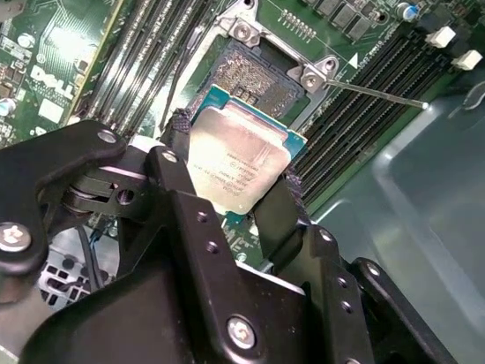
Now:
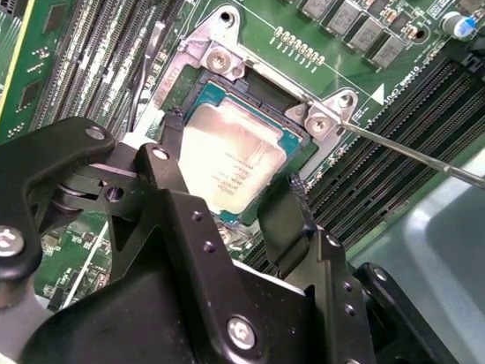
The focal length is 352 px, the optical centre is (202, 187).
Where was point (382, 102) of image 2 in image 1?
[356, 66]
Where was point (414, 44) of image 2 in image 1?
[378, 24]
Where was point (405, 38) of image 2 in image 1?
[371, 20]
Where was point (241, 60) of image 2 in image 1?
[257, 32]
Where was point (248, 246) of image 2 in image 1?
hidden
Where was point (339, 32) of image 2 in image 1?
[325, 14]
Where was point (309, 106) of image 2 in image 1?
[304, 67]
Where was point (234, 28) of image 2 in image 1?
[253, 9]
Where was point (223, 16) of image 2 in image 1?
[246, 0]
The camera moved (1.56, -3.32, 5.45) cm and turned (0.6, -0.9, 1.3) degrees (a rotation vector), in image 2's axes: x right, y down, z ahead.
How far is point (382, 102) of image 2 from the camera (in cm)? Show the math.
Same point in image 1: (356, 66)
Lens distortion: small
Corrected for the turn = (356, 66) rotated by (-0.6, 0.9, -1.3) degrees = (359, 66)
Disparity in y = 66 − 102 = -36 px
Pixels from centre = 66 − 187 = -121 px
Depth = (focal length × move down − pixels from centre × move ahead) ÷ disparity = (352 × (-3.32) − (-121) × 5.45) ÷ (-36) = (-1168.64 − (-659.45)) ÷ (-36) = -509.19 ÷ (-36) = 14.1 cm
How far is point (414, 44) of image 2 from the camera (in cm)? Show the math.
Same point in image 1: (378, 24)
Lens distortion: small
Corrected for the turn = (378, 24) rotated by (-0.6, 0.9, -1.3) degrees = (380, 23)
Disparity in x = 380 − 414 = -34 px
Pixels from centre = 380 − 202 = 178 px
Depth = (focal length × move right − pixels from centre × move ahead) ÷ disparity = (352 × 1.56 − 178 × 5.45) ÷ (-34) = (549.12 − 970.1) ÷ (-34) = -420.98 ÷ (-34) = 12.4 cm
